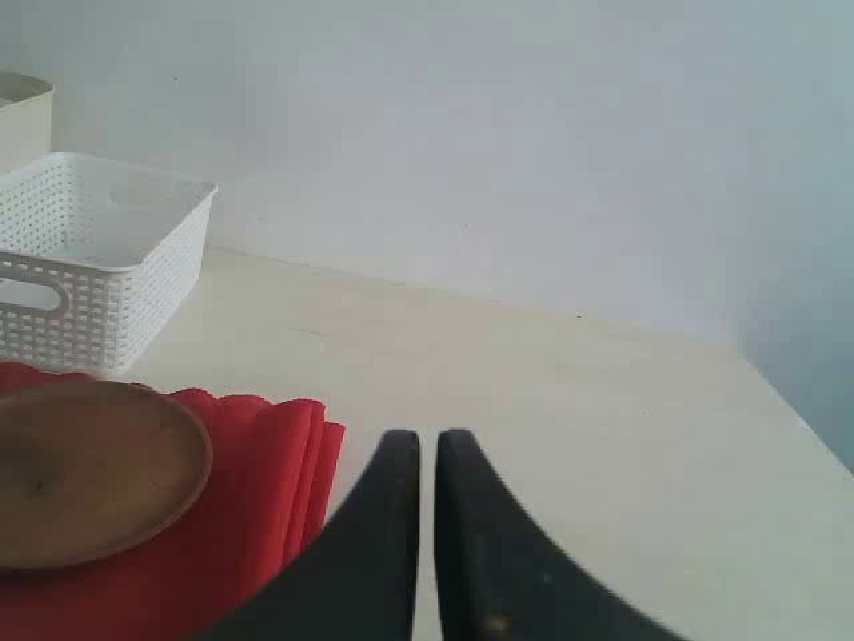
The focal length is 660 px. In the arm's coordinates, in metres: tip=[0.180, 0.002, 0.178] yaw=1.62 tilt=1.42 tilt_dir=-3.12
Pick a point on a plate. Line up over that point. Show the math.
Plate: at (87, 468)
Where the gripper would land: below the picture
Offset right in the picture ≈ -0.145 m
Offset up in the picture ≈ 0.185 m
Picture right, in the arm's axes = (cos(yaw), sin(yaw)) = (cos(1.62), sin(1.62)) = (-0.049, 0.999)
Picture up, in the arm's axes = (-sin(yaw), cos(yaw)) = (-0.999, -0.049)
Move = offset right × picture right + offset up × picture up = -0.145 × (-0.049, 0.999) + 0.185 × (-0.999, -0.049) = (-0.178, -0.154) m
Target = tip + move = (0.180, 0.002) + (-0.178, -0.154) = (0.002, -0.152) m
Length of the move = √((-0.178)² + (-0.154)²) = 0.235 m
Lined up already (within 0.02 m)? 0.235 ≥ 0.02, so no
